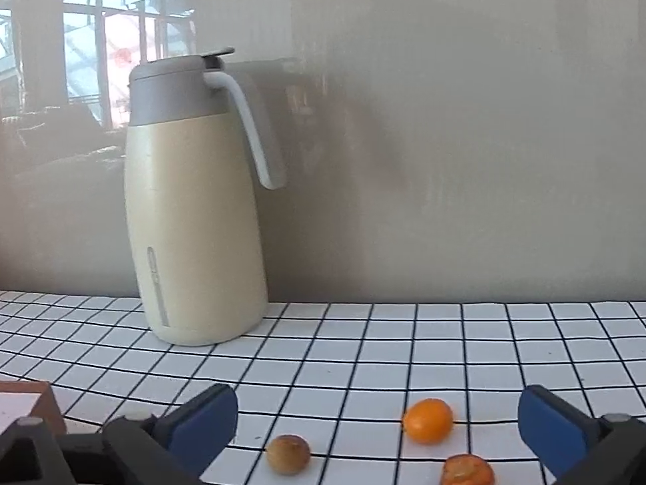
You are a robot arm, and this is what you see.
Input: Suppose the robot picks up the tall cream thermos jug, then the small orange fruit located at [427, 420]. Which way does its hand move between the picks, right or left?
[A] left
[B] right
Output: [B]
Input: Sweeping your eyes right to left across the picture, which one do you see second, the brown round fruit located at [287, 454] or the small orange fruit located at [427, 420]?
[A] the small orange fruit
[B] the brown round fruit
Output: [B]
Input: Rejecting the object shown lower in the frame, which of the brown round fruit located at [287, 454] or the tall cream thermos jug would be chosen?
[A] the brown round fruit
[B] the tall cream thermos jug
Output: [B]
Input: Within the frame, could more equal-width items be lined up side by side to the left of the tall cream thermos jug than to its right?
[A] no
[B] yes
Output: [A]
